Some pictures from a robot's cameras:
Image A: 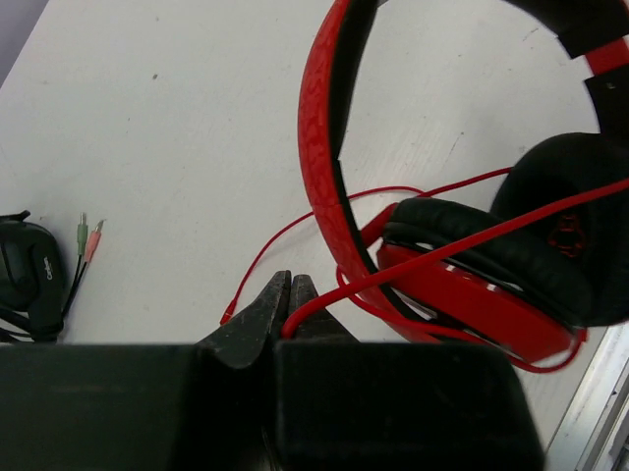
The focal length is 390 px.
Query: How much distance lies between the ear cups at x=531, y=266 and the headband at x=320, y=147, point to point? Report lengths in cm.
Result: 8.6
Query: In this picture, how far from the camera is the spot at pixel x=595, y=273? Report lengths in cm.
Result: 15.2
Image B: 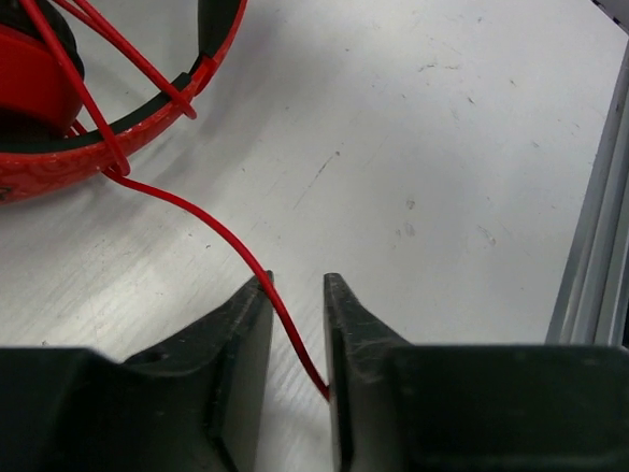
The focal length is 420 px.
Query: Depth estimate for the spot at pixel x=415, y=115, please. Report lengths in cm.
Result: 25.4
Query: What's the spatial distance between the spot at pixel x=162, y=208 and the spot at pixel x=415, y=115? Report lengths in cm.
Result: 15.9
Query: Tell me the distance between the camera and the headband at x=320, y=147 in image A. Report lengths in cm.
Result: 14.0
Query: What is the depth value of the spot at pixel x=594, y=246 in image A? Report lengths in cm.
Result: 15.2
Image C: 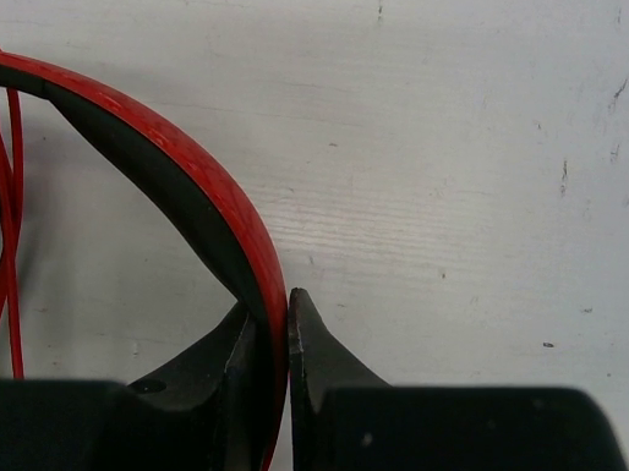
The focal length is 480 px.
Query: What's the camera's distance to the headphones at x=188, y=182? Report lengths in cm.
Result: 10.6
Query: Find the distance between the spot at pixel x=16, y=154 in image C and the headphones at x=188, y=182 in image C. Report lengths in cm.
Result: 11.6
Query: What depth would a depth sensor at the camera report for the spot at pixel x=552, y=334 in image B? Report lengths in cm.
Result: 24.1
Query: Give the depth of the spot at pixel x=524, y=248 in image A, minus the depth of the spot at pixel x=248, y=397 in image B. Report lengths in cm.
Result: 2.9
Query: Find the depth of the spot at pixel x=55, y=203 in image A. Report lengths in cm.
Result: 43.7
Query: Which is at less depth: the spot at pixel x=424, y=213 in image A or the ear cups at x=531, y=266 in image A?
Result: ear cups at x=531, y=266 in image A
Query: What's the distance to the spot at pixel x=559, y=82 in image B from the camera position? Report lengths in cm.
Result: 32.7
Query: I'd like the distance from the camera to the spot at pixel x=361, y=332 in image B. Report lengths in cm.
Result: 9.0
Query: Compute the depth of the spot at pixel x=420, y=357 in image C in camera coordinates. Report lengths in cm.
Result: 19.2
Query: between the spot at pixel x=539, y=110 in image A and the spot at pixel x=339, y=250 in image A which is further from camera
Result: spot at pixel x=539, y=110 in image A
